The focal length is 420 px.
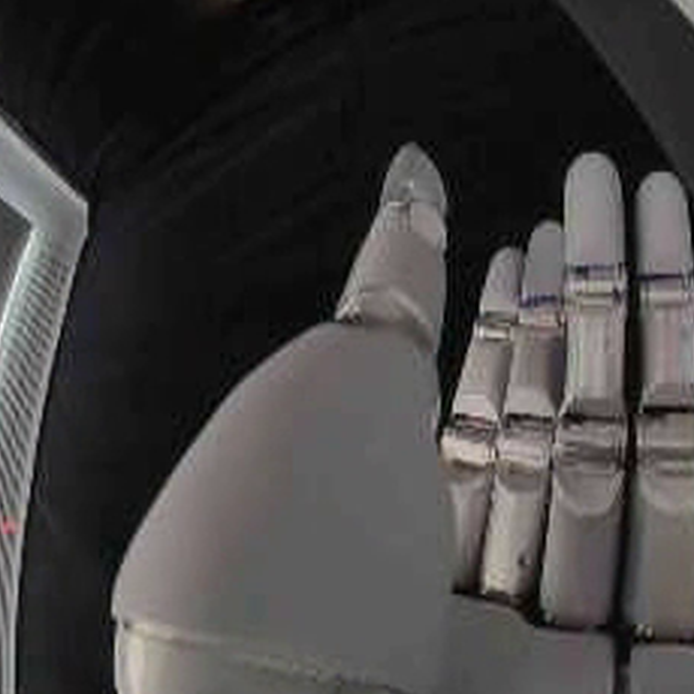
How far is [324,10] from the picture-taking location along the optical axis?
1.071m

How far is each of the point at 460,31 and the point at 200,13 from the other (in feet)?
2.550

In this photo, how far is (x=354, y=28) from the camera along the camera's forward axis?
0.988 metres

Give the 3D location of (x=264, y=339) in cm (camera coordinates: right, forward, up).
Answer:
(-15.1, 75.2, 1.1)

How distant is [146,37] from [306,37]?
0.502 m

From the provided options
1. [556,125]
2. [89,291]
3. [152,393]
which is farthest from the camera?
[89,291]

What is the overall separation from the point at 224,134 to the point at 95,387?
0.650m

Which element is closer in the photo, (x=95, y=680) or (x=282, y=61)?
(x=95, y=680)

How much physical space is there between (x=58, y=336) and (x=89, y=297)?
0.172 m

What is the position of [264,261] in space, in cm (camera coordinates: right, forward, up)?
(-16.8, 82.5, 13.8)

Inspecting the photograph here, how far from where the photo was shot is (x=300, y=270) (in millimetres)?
767

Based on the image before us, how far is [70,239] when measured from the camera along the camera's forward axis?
1328mm

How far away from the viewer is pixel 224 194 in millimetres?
986

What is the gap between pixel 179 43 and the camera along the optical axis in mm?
1120

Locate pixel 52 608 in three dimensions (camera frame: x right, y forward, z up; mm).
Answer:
(-751, 827, -509)

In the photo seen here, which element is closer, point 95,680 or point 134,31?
point 95,680

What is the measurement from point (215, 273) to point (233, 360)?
20.4 cm

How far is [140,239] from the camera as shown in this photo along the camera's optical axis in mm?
1127

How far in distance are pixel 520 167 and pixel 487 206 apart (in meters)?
0.082

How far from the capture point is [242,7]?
1.078 m

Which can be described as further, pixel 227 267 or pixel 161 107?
pixel 161 107

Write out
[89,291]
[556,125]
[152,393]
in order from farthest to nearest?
[89,291] → [152,393] → [556,125]

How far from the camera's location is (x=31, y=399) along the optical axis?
108.6 cm
